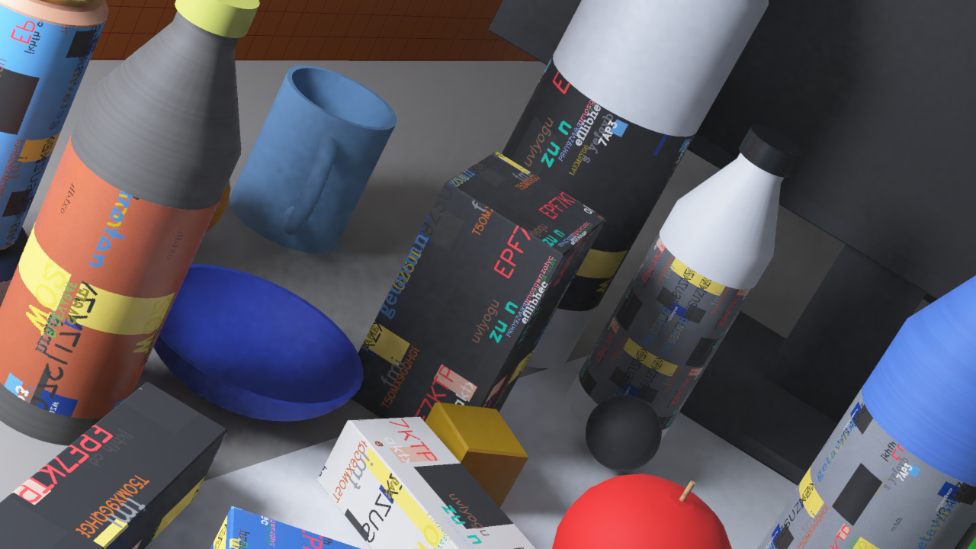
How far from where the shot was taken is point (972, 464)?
2.582ft

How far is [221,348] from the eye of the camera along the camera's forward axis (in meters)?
0.91

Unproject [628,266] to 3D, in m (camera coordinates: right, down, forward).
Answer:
(0.092, -0.005, 1.241)

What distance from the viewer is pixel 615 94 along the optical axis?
0.98 metres

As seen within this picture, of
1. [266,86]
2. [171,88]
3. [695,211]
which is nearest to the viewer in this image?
[171,88]

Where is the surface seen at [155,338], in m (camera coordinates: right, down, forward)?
(-0.140, 0.027, 0.792)

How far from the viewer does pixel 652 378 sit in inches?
39.30

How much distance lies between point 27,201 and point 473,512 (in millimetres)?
236

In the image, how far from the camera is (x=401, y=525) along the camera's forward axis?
814 mm

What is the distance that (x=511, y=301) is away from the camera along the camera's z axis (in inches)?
34.89

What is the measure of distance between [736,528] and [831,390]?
17.8 cm

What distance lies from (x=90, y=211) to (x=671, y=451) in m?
0.41

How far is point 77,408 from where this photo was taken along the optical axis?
78.3cm

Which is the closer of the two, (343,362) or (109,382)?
(109,382)

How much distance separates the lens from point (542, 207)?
0.91 m

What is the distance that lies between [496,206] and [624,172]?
13.2 cm

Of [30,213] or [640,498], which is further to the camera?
[30,213]
